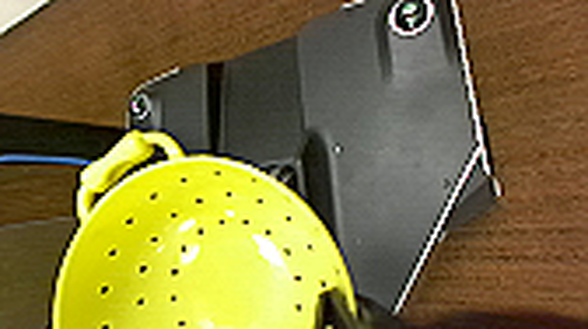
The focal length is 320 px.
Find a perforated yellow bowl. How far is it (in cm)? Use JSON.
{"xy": [204, 250], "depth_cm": 14.8}
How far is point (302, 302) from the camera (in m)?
0.14
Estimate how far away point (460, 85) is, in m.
0.40
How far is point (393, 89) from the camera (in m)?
0.43
